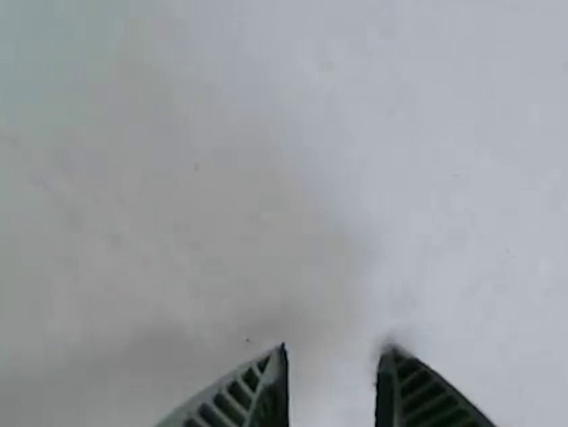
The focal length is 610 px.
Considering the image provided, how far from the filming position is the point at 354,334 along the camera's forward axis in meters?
0.140

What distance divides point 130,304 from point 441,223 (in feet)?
0.248

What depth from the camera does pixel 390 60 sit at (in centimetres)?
14.9

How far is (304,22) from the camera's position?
15.1 centimetres

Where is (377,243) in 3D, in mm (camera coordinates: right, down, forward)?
(22, 7, 143)

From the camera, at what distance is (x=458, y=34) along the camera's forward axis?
0.492 feet

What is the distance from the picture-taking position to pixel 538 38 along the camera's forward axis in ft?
0.491

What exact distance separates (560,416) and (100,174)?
0.122 metres

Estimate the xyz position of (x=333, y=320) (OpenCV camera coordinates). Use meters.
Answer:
(0.012, 0.025, 0.140)

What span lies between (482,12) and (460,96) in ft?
0.071

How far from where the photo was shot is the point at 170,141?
0.484ft

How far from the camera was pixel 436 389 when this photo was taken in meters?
0.109

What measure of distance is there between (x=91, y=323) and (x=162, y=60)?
0.064m

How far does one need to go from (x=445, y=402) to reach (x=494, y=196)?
58 mm

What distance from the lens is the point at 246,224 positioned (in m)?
0.144

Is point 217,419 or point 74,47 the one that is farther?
point 74,47

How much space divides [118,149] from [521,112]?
97mm

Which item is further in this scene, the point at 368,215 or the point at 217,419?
the point at 368,215

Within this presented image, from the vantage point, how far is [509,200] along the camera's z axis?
14.4 cm

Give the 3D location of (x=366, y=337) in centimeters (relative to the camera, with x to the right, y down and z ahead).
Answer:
(1.9, 2.9, 14.0)
